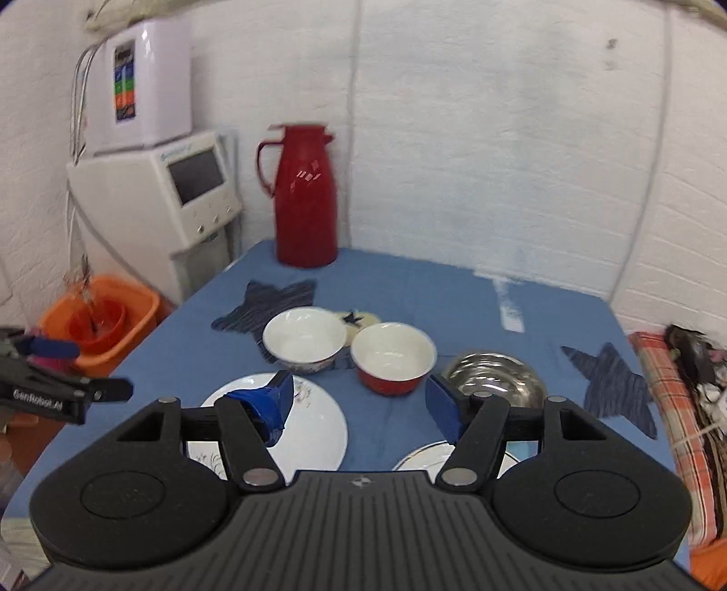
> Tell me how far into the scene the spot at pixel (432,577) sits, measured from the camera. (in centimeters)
3.4cm.
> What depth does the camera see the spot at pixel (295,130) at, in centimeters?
59.6cm.
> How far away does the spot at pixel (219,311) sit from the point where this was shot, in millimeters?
571mm.
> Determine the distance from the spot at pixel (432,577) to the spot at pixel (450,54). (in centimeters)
72.8cm.
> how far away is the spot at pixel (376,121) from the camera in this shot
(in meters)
0.639m.
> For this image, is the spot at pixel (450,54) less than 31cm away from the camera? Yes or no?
No.
